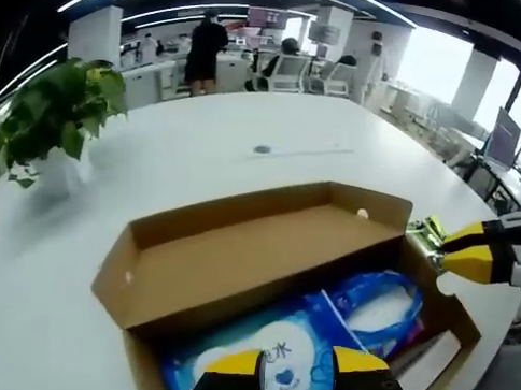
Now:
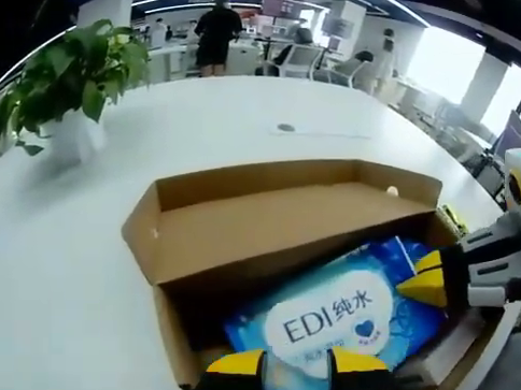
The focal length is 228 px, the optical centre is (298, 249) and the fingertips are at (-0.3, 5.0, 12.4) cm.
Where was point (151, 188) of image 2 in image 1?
[124, 232]
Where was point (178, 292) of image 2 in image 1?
[145, 334]
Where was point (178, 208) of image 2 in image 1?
[154, 246]
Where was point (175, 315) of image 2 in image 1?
[146, 352]
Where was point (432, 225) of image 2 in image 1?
[402, 249]
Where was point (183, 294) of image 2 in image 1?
[150, 335]
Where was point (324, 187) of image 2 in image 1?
[295, 213]
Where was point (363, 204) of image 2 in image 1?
[332, 231]
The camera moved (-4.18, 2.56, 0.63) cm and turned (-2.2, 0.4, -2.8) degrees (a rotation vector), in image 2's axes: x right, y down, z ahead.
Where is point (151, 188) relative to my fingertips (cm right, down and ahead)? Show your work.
In image 1: (124, 232)
Lens distortion: too large to triangulate
Depth ≈ 18.9 cm
Right of the camera ≈ -14.9 cm
Down from the camera ≈ -6.1 cm
Offset = (right, down, depth) - fingertips = (-14.9, -6.1, 18.9) - (-0.3, 5.0, 12.4) = (-14.6, -11.1, 6.5) cm
Between the fingers? no
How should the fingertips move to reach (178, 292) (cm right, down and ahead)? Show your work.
In image 1: (145, 334)
Lens distortion: too large to triangulate
Depth ≈ 13.1 cm
Right of the camera ≈ -7.8 cm
Down from the camera ≈ 2.8 cm
Offset = (right, down, depth) - fingertips = (-7.8, 2.8, 13.1) - (-0.3, 5.0, 12.4) = (-7.5, -2.2, 0.7) cm
Between the fingers? no
